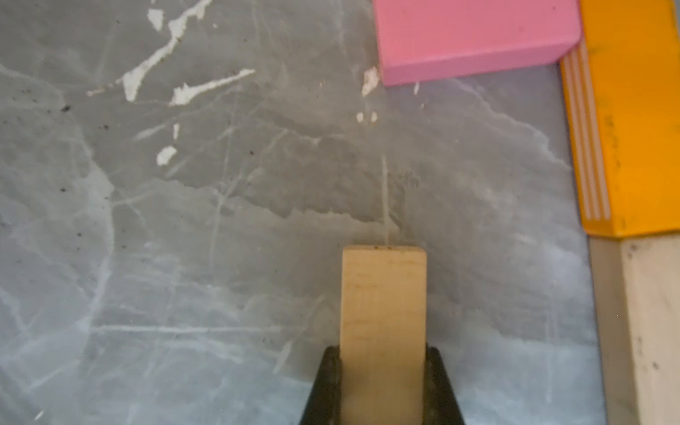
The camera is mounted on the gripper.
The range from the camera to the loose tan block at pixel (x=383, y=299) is 83 millimeters.
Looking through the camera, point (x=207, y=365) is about 109 millimeters away.
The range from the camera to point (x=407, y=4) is 84 millimeters.
